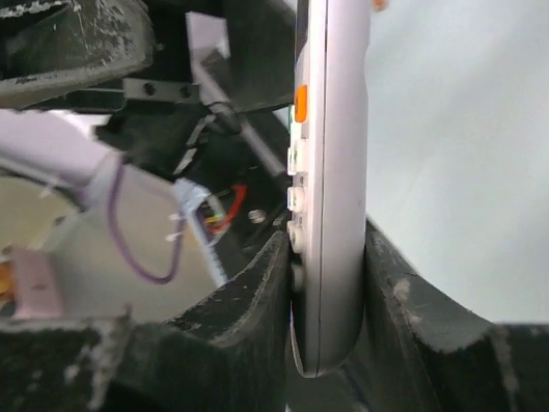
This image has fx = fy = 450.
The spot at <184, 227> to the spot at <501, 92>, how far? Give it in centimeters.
37.5cm.
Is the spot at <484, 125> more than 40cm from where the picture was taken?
No.
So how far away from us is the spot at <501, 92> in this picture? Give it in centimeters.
32.4cm.
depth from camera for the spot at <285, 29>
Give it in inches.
7.8in.
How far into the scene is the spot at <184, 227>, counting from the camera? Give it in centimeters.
54.6cm.
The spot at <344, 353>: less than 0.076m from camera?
No.
